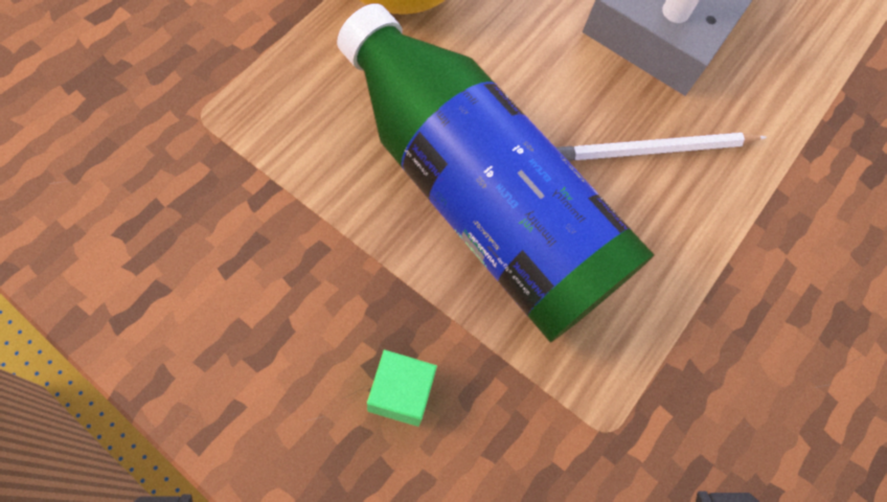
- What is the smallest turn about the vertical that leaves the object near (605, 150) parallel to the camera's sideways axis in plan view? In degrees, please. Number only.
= 8
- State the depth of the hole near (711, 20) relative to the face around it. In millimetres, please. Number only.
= 3
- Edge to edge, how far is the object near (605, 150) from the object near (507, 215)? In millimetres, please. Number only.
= 20
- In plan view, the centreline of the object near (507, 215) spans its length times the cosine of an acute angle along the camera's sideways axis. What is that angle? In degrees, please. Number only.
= 51
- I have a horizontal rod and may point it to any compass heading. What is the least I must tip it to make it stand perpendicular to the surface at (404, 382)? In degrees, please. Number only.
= 90
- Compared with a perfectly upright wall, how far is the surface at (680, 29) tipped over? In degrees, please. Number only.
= 90
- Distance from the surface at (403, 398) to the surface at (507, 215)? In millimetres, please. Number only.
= 87
